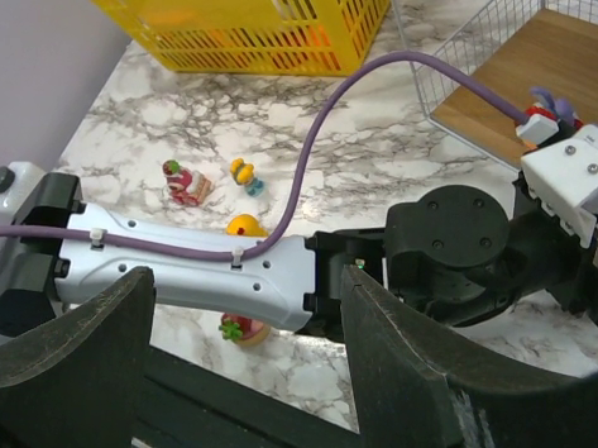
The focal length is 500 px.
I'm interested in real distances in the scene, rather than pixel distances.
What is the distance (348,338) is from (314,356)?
1.322 ft

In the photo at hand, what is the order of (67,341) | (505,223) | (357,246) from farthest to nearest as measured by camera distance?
(357,246), (505,223), (67,341)

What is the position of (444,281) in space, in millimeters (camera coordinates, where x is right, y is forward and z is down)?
(91, 319, 36)

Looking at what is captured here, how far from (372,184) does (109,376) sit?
0.514m

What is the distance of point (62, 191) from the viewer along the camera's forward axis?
33.3cm

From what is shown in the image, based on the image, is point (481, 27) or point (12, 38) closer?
point (481, 27)

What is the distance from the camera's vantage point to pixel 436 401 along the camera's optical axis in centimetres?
6.6

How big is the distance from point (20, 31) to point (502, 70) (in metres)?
0.781

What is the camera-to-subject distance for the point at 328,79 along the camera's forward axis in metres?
0.709

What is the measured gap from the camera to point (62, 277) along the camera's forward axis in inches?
12.39

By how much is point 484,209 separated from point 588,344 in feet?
0.690

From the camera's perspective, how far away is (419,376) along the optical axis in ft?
0.237

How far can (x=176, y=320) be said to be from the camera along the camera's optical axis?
2.019 ft

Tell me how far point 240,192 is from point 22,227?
37.3cm

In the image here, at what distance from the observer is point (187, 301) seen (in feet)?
1.133

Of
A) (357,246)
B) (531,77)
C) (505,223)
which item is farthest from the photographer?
(531,77)

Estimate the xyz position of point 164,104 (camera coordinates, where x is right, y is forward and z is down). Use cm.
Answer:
(-23.2, 83.9, -20.7)

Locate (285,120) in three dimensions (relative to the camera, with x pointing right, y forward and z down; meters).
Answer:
(-0.021, 0.703, -0.147)

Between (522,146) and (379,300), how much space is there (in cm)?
47.6

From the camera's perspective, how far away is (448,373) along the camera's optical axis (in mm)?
70

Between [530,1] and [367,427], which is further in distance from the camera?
[530,1]

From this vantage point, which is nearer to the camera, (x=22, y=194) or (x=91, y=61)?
(x=22, y=194)

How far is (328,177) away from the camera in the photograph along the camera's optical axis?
626 millimetres
